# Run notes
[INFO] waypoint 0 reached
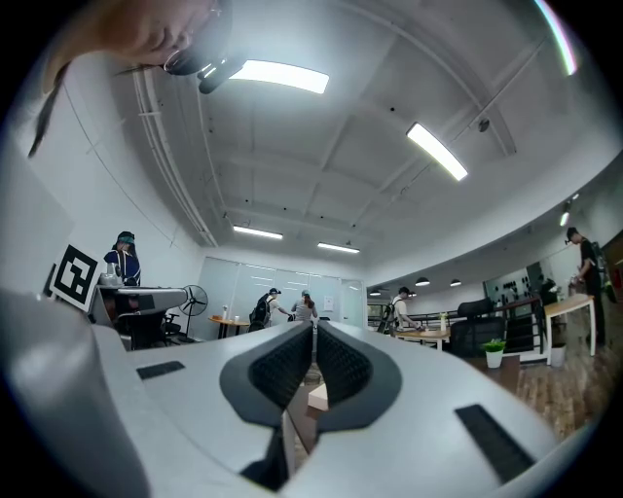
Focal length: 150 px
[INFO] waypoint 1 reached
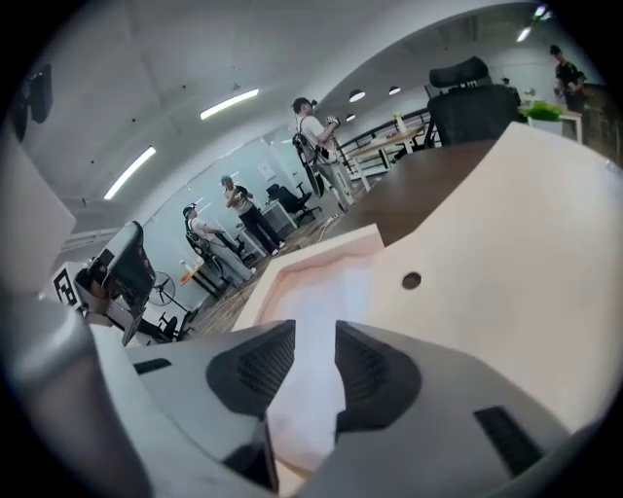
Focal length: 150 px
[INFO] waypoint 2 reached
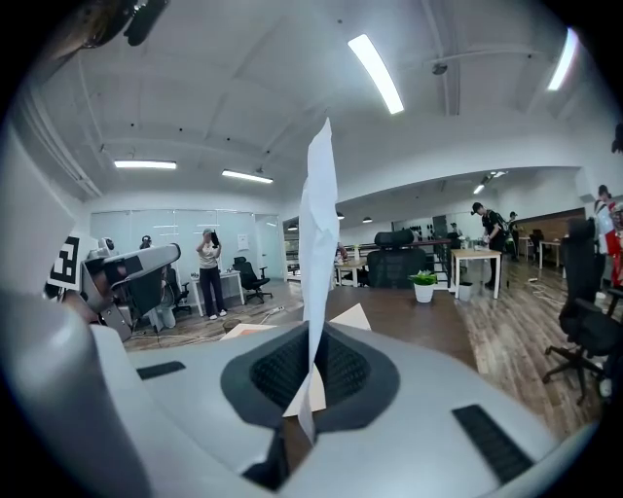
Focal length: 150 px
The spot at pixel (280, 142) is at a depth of 306 cm.
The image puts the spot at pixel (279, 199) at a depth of 500 cm.
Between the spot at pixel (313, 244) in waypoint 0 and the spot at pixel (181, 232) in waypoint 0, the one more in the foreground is the spot at pixel (181, 232) in waypoint 0.
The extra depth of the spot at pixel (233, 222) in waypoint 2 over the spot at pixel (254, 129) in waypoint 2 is 131 cm.
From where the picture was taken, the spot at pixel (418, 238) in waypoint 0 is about 337 cm away.
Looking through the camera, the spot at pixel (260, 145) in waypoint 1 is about 323 cm away.
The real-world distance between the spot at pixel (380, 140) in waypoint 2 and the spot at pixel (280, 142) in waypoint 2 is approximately 232 cm.
